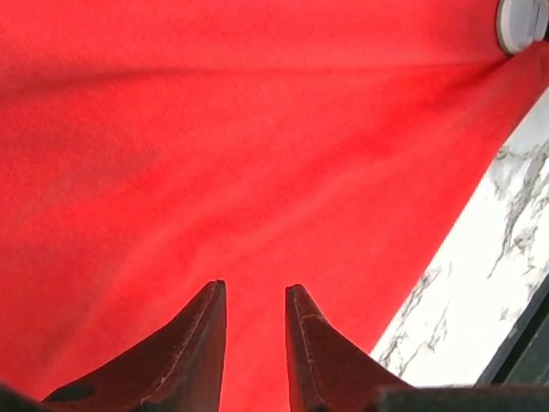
(1) Who is nearer to the camera, pixel (x=240, y=250) or pixel (x=35, y=60)?
Solution: pixel (x=35, y=60)
(2) Checking: how far is pixel (x=217, y=176) from pixel (x=536, y=211)? Give it in centimetres. Just the number.
Solution: 24.7
(3) Which is closer to the camera if you compare pixel (x=413, y=355) and pixel (x=65, y=162)?
Solution: pixel (x=65, y=162)
(4) If I'm looking through this camera, how far away is pixel (x=536, y=211)? Give it in centimetres. Just the number.
Solution: 34.8
(5) How far off is pixel (x=433, y=171) from whoever took this picture? Give it in centimetres. Just the number.
Solution: 26.7
(6) Quick one: depth of pixel (x=217, y=176)? Give it in centimetres. Just the number.
Solution: 19.9
(7) Distance between pixel (x=65, y=162) and pixel (x=35, y=60) please
Give it in centimetres. Just the number.
Solution: 3.1
